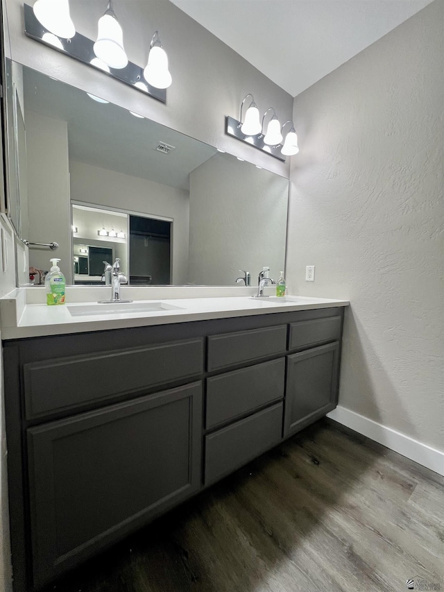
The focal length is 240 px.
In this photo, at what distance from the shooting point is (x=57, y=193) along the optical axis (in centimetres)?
113

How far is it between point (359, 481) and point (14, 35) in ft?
8.16

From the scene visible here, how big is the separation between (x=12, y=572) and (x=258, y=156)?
2.30 metres

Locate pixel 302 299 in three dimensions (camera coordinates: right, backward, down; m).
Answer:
(0.58, -1.76, 0.03)

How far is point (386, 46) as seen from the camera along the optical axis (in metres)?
1.43

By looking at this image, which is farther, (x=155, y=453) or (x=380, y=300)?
(x=380, y=300)

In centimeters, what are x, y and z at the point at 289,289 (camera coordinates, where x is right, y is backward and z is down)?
(56, -202, -5)

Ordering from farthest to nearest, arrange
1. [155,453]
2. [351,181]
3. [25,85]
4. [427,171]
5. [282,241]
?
[282,241] > [351,181] > [427,171] > [25,85] > [155,453]

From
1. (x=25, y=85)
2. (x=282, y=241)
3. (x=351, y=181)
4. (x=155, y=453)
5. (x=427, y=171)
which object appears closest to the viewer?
(x=155, y=453)

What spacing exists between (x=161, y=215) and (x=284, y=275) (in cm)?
112

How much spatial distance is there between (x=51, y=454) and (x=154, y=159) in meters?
1.40

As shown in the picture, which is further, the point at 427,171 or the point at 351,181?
the point at 351,181

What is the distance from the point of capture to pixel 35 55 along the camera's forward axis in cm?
102

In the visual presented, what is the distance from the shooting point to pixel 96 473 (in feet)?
2.44

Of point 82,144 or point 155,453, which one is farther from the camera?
point 82,144

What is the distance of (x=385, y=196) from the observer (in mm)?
1457

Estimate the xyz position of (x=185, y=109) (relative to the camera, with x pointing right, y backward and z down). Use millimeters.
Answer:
(-216, -1443, -1105)

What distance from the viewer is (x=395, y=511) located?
3.48 feet

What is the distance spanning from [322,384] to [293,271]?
0.88 m

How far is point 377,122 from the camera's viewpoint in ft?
4.85

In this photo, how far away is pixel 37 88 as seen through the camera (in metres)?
1.05

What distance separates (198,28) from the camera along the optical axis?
1.45 m

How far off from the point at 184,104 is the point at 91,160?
66cm
